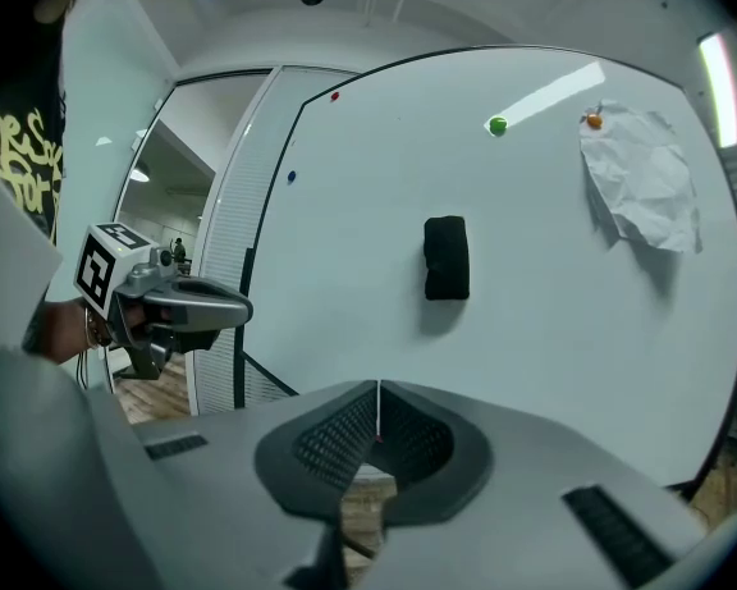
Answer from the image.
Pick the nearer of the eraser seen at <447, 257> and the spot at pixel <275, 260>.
The eraser seen at <447, 257>.

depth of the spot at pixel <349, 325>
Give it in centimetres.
32.9 centimetres.

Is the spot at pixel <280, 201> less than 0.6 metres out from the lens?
Yes.

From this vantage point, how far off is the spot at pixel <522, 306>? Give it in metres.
0.201 metres.

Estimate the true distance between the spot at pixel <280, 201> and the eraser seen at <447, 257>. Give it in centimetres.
48.1 centimetres.

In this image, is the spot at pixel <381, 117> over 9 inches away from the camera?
Yes.

